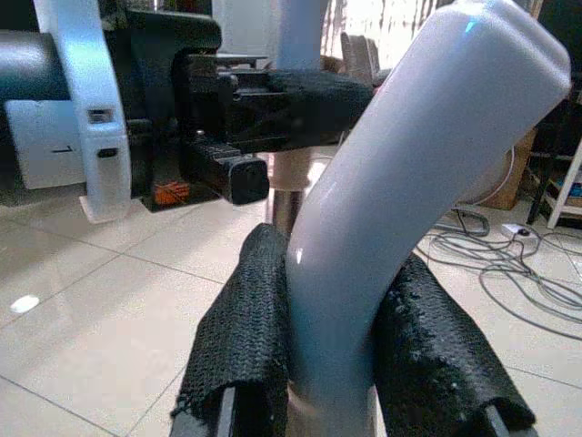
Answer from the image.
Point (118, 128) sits 113 millimetres from the camera.
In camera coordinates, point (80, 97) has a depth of 108 millimetres.
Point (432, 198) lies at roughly 65 millimetres from the camera.
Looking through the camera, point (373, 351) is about 74 millimetres away.
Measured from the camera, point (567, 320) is 1015 millimetres away.
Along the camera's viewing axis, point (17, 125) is 103 millimetres out.
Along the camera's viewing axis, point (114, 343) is 912 millimetres out.
